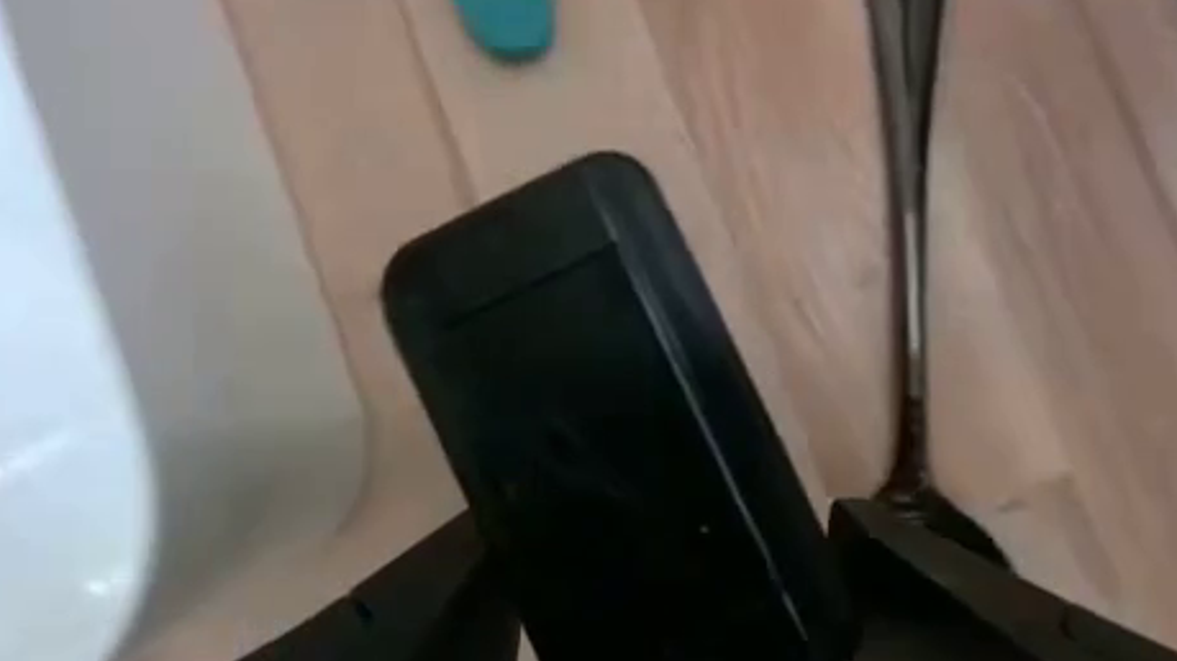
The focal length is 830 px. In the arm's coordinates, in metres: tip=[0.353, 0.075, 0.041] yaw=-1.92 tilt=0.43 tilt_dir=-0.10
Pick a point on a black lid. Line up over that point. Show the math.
Black lid: pixel (603, 447)
Spot straight below the gripper: (683, 526)
Gap right in the picture ≈ -0.007 m
Gap up in the picture ≈ 0.010 m
Picture right, in the arm's axes = (cos(yaw), sin(yaw)) = (cos(-1.92), sin(-1.92)) = (-0.342, -0.940)
Picture up, in the arm's axes = (-sin(yaw), cos(yaw)) = (0.940, -0.342)
Move = gap right · picture right + gap up · picture up = -0.007 · (-0.342, -0.940) + 0.010 · (0.940, -0.342) = (0.012, 0.003) m
Target = tip + move = (0.353, 0.075) + (0.012, 0.003) = (0.365, 0.078) m
Distance to move = √(0.012² + 0.003²) = 0.012 m
Already lined up (within 0.02 m)? 0.012 < 0.02, so yes
